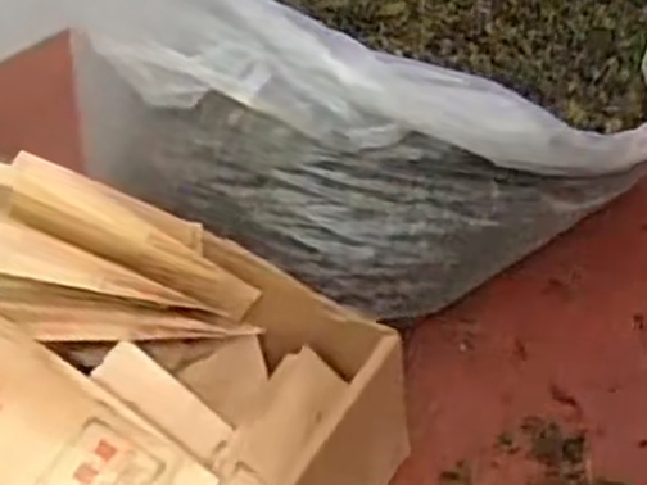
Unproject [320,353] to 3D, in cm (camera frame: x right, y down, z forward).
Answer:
(-0.1, 4.7, 40.4)

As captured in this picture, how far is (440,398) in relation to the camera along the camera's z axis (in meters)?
0.44

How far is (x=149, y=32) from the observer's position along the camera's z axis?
1.635 ft

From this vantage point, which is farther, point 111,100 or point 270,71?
point 111,100

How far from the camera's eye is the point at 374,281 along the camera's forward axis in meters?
0.46

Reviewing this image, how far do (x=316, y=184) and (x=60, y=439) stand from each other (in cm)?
17.1

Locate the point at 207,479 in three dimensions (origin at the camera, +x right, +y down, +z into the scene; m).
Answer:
(-0.042, 0.087, 0.354)

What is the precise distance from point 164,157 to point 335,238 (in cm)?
9.7

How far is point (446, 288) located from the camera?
0.47 m

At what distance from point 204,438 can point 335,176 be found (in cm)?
13.8

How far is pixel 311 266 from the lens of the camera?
458mm

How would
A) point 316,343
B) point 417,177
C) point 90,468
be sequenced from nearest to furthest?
1. point 90,468
2. point 316,343
3. point 417,177

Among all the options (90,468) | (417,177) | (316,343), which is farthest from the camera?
(417,177)

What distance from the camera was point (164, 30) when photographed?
1.595 feet

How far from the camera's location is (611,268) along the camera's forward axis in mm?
497

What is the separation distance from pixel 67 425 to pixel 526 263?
0.26 metres

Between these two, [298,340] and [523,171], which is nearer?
[298,340]

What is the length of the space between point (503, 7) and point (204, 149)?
184 mm

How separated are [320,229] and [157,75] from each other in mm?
108

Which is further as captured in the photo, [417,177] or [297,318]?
[417,177]

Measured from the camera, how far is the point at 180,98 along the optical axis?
17.91 inches

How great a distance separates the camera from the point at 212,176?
0.47 m

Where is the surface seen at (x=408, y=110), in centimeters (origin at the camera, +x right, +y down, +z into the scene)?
(4.0, -6.2, 43.4)
